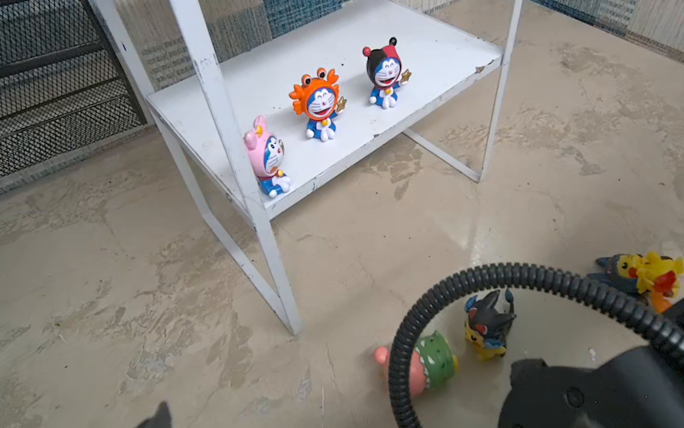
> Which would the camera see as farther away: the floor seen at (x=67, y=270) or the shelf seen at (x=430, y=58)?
The floor
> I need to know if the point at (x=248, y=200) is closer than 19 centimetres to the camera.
No
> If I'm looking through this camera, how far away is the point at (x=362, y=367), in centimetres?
37.8 centimetres
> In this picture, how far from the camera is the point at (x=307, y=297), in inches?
17.0 inches
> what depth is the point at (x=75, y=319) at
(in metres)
0.452 metres
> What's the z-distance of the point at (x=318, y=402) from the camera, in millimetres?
362 millimetres
